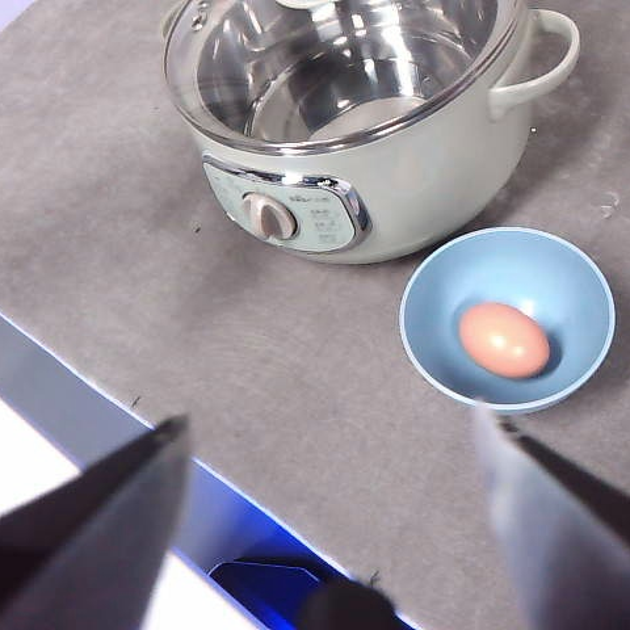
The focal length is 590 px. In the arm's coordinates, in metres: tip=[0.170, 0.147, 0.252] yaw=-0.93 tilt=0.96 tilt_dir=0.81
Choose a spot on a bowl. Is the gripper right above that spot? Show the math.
Bowl: pixel (528, 269)
Where the gripper would land: (429, 586)
Gap right in the picture ≈ 0.080 m
Gap up in the picture ≈ 0.180 m
Picture right, in the arm's axes = (cos(yaw), sin(yaw)) = (cos(-0.93), sin(-0.93)) = (0.598, -0.802)
Picture up, in the arm's axes = (-sin(yaw), cos(yaw)) = (0.802, 0.598)
Move = gap right · picture right + gap up · picture up = 0.080 · (0.598, -0.802) + 0.180 · (0.802, 0.598) = (0.192, 0.043) m
Target = tip + move = (0.170, 0.147) + (0.192, 0.043) = (0.362, 0.190) m
Length of the move = √(0.192² + 0.043²) = 0.197 m
Lined up (within 0.02 m)? 0.197 ≥ 0.02, so no
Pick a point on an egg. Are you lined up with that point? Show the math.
Egg: pixel (504, 340)
Where the gripper would land: (429, 586)
Gap right in the picture ≈ 0.058 m
Gap up in the picture ≈ 0.129 m
Picture right, in the arm's axes = (cos(yaw), sin(yaw)) = (cos(-0.93), sin(-0.93)) = (0.598, -0.802)
Picture up, in the arm's axes = (-sin(yaw), cos(yaw)) = (0.802, 0.598)
Move = gap right · picture right + gap up · picture up = 0.058 · (0.598, -0.802) + 0.129 · (0.802, 0.598) = (0.138, 0.031) m
Target = tip + move = (0.170, 0.147) + (0.138, 0.031) = (0.308, 0.178) m
Length of the move = √(0.138² + 0.031²) = 0.141 m
Lined up (within 0.02 m)? 0.141 ≥ 0.02, so no
